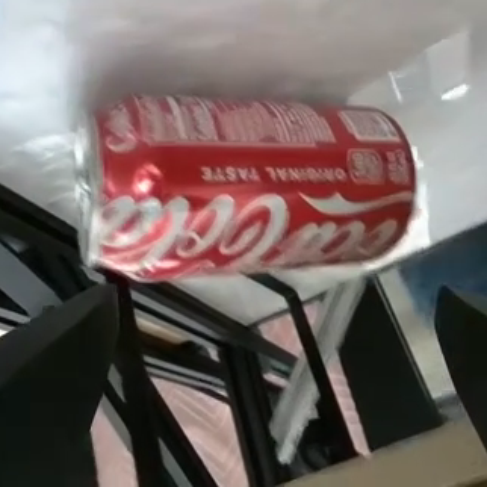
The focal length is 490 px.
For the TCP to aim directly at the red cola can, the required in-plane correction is 0.001 meters to the left and 0.003 meters up.
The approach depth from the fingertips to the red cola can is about 0.058 meters.
